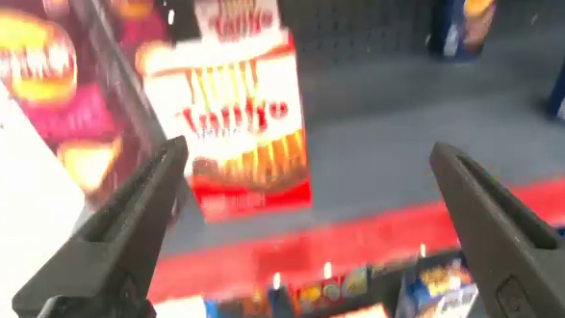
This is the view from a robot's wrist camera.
Need depth of point (246, 71) from the camera.
~19.7 cm

distance camera point (465, 14)
~41.8 cm

When you look at this picture and think about how far things are from the camera, which would you say is nearer, point (195, 222) or point (380, 35)?
point (195, 222)

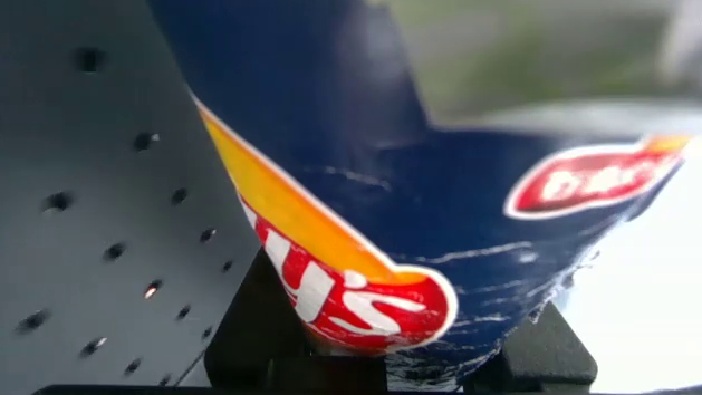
Need depth of point (35, 367) from the camera.
~10.0 cm

distance camera point (59, 330)
~10.2 cm

When you look at this picture and think about how far things are from the camera, which would you say is nearer, point (13, 79) or point (56, 330)?
point (13, 79)

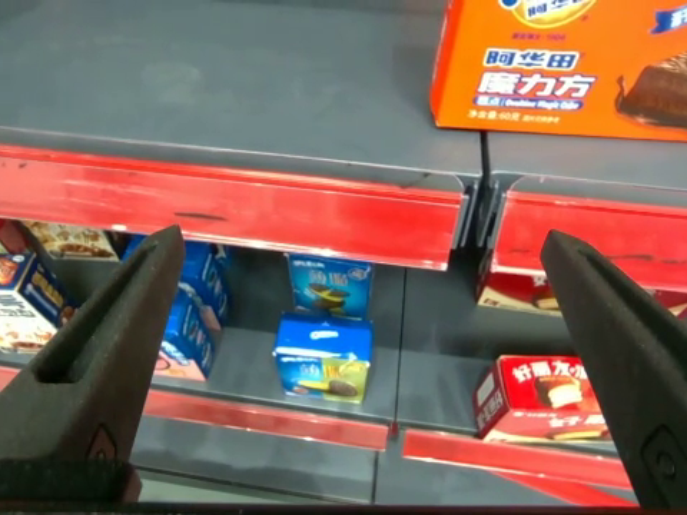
Need depth of point (385, 342) from the camera.
~64.6 cm

distance camera point (379, 365)
~62.9 cm

When you look at this picture and think about how far things are from the camera, which would you say is nearer, point (530, 112) or point (437, 339)?
point (530, 112)

